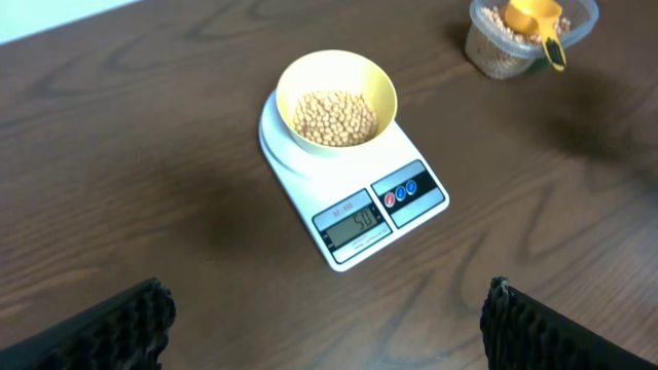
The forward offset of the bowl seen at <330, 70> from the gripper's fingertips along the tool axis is 31.1 cm.
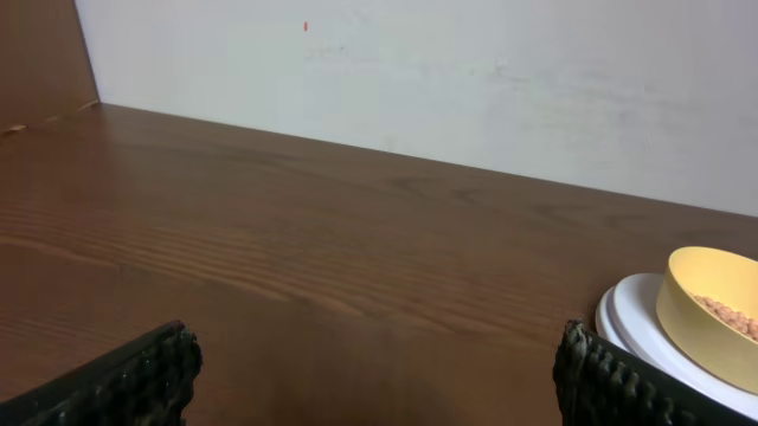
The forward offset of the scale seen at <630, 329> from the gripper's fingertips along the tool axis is 15.1 cm.
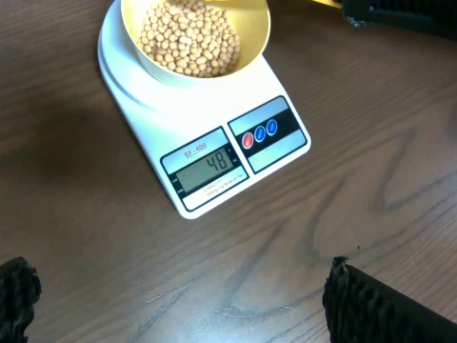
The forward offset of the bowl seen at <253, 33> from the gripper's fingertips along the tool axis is 22.0 cm.
